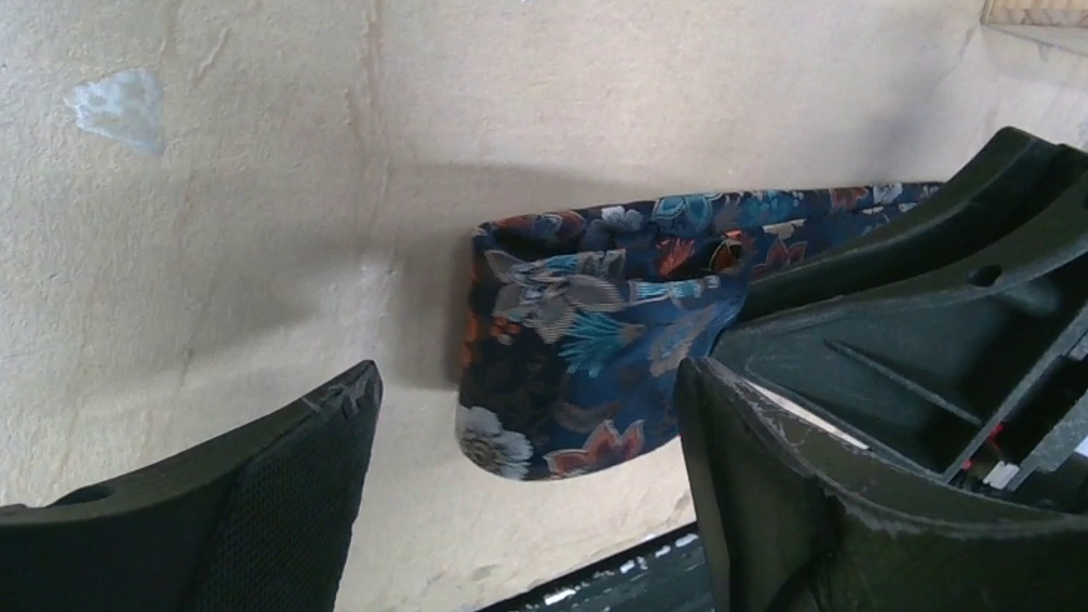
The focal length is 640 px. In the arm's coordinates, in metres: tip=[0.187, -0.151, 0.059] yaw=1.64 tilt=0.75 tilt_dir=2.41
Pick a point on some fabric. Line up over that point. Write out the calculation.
Fabric: at (609, 285)
Going straight down, the gripper lands at: (516, 354)
Error right in the image ~ 0.021 m
Error up in the image ~ 0.018 m
Image right, in the arm's axes = (cos(yaw), sin(yaw)) = (cos(1.64), sin(1.64)) = (-0.069, 0.998)
Image up, in the arm's axes = (-sin(yaw), cos(yaw)) = (-0.998, -0.069)
Move = error right * image right + error up * image up = 0.021 * (-0.069, 0.998) + 0.018 * (-0.998, -0.069) = (-0.019, 0.020) m
Goal = tip + move = (0.187, -0.151) + (-0.019, 0.020) = (0.168, -0.131) m
Length of the move = sqrt((-0.019)**2 + 0.020**2) = 0.028 m
Lined up before moving (within 0.02 m)? 0.028 >= 0.02, so no
